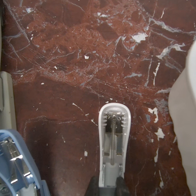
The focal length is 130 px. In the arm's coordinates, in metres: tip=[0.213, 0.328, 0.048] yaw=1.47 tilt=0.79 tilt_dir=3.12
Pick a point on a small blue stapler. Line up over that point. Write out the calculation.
Small blue stapler: at (5, 152)
Spot straight below the gripper: (103, 182)
Gap right in the picture ≈ -0.088 m
Gap up in the picture ≈ 0.020 m
Picture right, in the arm's axes = (cos(yaw), sin(yaw)) = (cos(1.47), sin(1.47)) = (0.101, 0.995)
Picture up, in the arm's axes = (-sin(yaw), cos(yaw)) = (-0.995, 0.101)
Move = gap right * picture right + gap up * picture up = -0.088 * (0.101, 0.995) + 0.020 * (-0.995, 0.101) = (-0.029, -0.086) m
New position = tip + move = (0.213, 0.328) + (-0.029, -0.086) = (0.184, 0.242) m
Distance to move = sqrt((-0.029)^2 + (-0.086)^2) = 0.091 m
Lined up before the move (within 0.02 m)? 0.091 >= 0.02, so no
